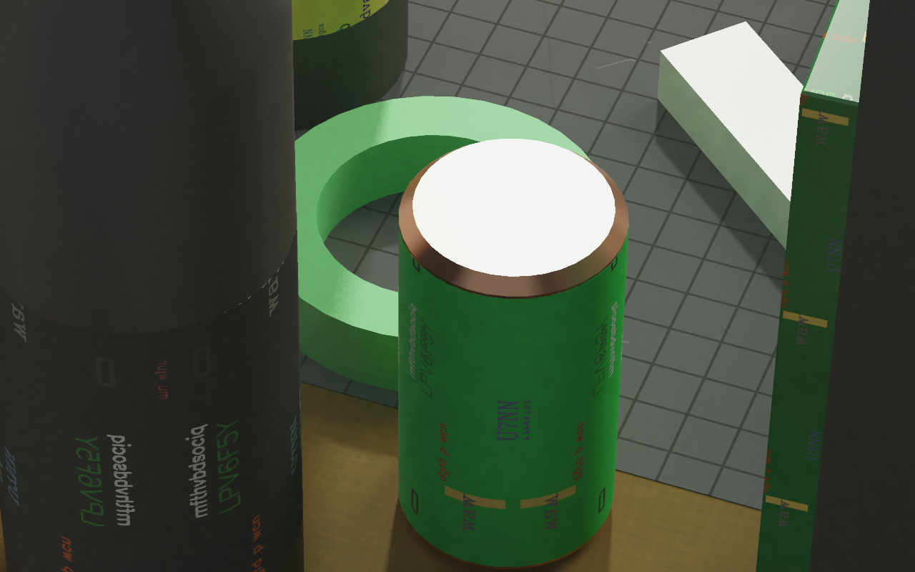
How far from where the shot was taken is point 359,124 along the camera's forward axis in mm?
1328

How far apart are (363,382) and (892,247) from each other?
393mm

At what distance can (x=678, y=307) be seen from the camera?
51.25 inches

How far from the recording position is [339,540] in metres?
1.23

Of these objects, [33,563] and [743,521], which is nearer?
[33,563]

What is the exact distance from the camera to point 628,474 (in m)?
1.25

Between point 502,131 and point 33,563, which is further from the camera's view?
point 502,131

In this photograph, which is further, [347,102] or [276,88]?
[347,102]

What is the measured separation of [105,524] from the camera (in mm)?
1124

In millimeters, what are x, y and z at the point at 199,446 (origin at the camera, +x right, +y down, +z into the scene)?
(-70, 44, 1106)

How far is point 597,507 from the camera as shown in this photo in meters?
1.22

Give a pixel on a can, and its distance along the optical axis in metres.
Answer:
(510,351), 1.150 metres

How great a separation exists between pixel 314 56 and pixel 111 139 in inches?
12.69

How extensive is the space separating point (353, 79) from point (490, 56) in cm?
5.8

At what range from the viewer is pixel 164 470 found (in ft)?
3.64

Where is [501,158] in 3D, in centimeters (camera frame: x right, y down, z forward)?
(1.3, -3.7, 117.0)

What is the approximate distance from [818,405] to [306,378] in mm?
218

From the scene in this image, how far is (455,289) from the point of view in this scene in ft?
3.74
